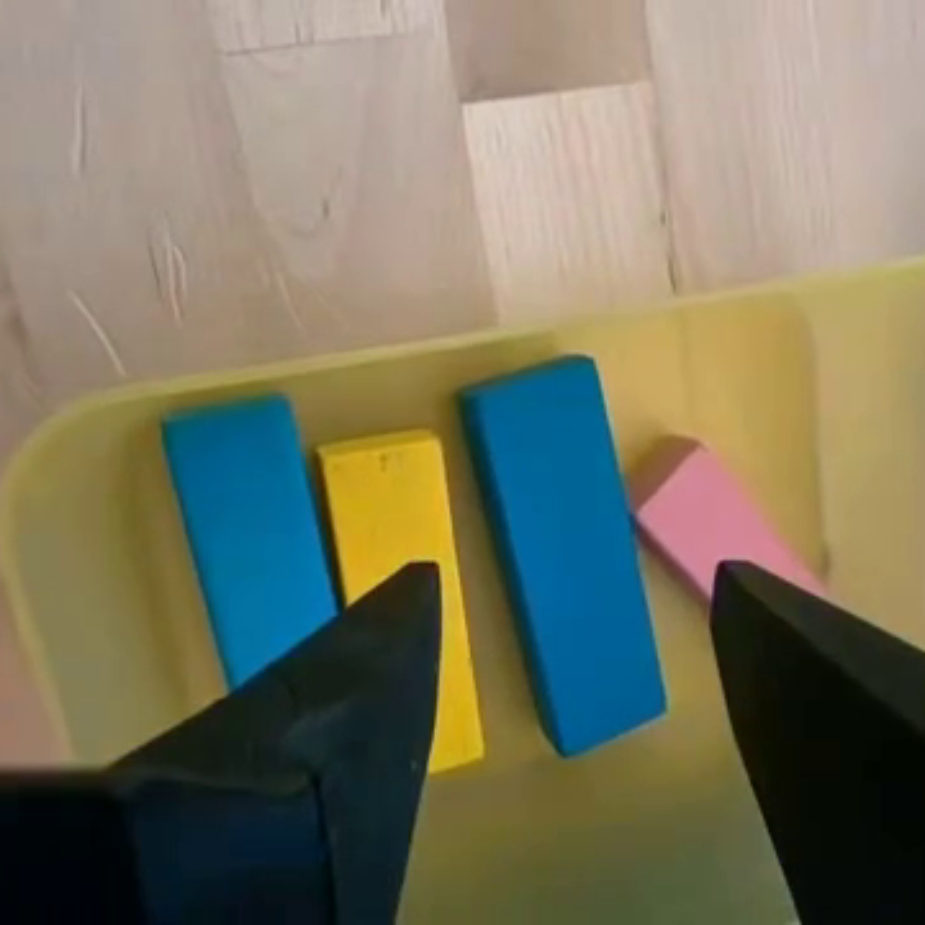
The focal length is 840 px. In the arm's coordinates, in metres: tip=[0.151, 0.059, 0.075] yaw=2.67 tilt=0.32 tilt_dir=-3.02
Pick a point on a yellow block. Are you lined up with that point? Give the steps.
Yellow block: pixel (389, 502)
Going straight down, the gripper lands at: (454, 475)
Gap right in the image ≈ -0.017 m
Gap up in the image ≈ -0.002 m
Image right, in the arm's axes = (cos(yaw), sin(yaw)) = (cos(2.67), sin(2.67)) = (-0.891, 0.454)
Image up, in the arm's axes = (-sin(yaw), cos(yaw)) = (-0.454, -0.891)
Move = gap right × image right + gap up × image up = -0.017 × (-0.891, 0.454) + (-0.002) × (-0.454, -0.891) = (0.016, -0.006) m
Goal = tip + move = (0.151, 0.059) + (0.016, -0.006) = (0.167, 0.053) m
Distance to move = √(0.016² + (-0.006)²) = 0.017 m
Lined up (within 0.02 m)? 0.017 < 0.02, so yes
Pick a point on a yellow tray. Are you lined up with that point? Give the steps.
Yellow tray: pixel (898, 440)
Going straight down, the gripper lands at: (454, 475)
Gap right in the image ≈ 0.126 m
Gap up in the image ≈ 0.002 m
Image right, in the arm's axes = (cos(yaw), sin(yaw)) = (cos(2.67), sin(2.67)) = (-0.891, 0.454)
Image up, in the arm's axes = (-sin(yaw), cos(yaw)) = (-0.454, -0.891)
Move = gap right × image right + gap up × image up = 0.126 × (-0.891, 0.454) + 0.002 × (-0.454, -0.891) = (-0.113, 0.055) m
Goal = tip + move = (0.151, 0.059) + (-0.113, 0.055) = (0.038, 0.114) m
Distance to move = √((-0.113)² + 0.055²) = 0.126 m
Lined up (within 0.02 m)? 0.126 ≥ 0.02, so no
